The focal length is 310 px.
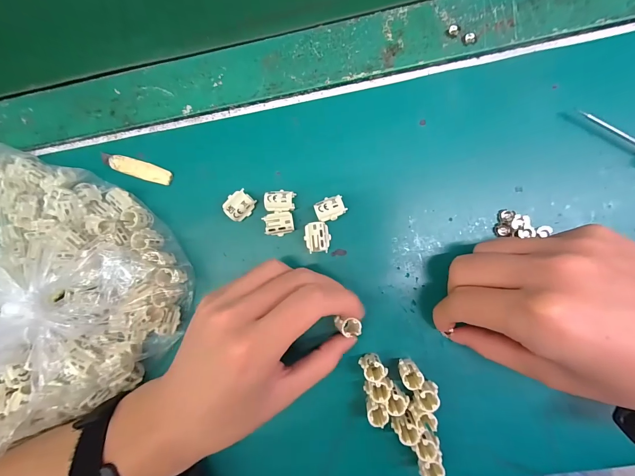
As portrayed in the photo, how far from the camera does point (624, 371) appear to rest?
0.434 ft

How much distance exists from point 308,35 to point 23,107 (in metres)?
0.250

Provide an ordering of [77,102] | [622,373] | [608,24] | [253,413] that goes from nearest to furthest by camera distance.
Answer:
[622,373] → [253,413] → [608,24] → [77,102]

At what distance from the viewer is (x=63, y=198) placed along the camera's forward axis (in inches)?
8.79

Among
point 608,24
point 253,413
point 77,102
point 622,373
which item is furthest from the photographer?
point 77,102

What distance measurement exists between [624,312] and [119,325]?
12.14 inches

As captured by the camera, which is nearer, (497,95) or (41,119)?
(497,95)

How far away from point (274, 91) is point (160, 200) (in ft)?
0.418

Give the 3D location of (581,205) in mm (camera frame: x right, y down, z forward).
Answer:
(193, -24, 224)

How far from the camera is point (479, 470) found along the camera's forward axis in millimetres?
224

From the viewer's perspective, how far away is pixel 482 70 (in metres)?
0.231

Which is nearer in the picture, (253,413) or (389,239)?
(253,413)

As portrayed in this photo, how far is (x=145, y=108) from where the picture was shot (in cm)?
25.5

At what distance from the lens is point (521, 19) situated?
22.8 centimetres

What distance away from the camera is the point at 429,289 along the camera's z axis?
233 millimetres

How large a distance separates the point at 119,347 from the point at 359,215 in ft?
0.703

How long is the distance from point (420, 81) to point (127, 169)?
9.62 inches

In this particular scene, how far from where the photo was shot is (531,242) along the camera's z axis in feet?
0.560

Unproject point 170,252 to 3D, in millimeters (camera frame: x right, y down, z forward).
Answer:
(-118, 12, 246)

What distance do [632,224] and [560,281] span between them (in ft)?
0.460

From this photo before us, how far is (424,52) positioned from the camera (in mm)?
235

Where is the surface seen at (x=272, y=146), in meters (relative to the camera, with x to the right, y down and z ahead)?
(-0.036, -0.074, 0.249)
